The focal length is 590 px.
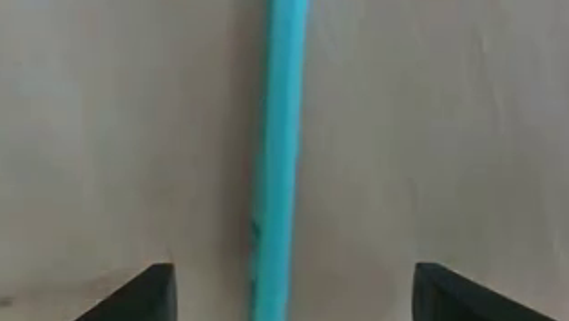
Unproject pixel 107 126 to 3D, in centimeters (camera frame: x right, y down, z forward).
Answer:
(-3.5, -0.7, 11.5)

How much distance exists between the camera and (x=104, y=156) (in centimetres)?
11.5

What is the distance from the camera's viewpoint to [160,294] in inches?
3.40

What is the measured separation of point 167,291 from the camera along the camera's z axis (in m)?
0.090

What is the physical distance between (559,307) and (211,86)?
8.1 centimetres

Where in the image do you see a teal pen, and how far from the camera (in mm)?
[279,136], 113 mm

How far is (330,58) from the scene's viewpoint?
0.113 metres

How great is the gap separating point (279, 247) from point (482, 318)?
42mm

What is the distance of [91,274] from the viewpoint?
0.118 metres

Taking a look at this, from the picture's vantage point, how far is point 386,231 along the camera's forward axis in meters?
0.117

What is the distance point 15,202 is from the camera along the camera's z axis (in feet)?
0.382

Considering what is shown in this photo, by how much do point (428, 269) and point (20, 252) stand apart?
0.080 meters

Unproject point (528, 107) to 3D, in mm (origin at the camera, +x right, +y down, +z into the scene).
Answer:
(45, -10, 113)

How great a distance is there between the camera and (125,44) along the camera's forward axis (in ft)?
0.370

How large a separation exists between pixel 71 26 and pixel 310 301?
71 mm
